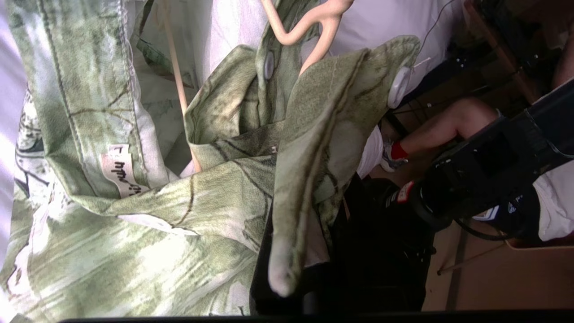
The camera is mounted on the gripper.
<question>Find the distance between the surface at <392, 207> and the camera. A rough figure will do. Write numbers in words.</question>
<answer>Forty-four centimetres.</answer>
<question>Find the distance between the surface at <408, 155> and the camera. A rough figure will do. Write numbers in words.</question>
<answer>One hundred thirty-five centimetres.</answer>
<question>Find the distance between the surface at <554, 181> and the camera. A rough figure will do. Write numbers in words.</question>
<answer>Ninety-five centimetres.</answer>
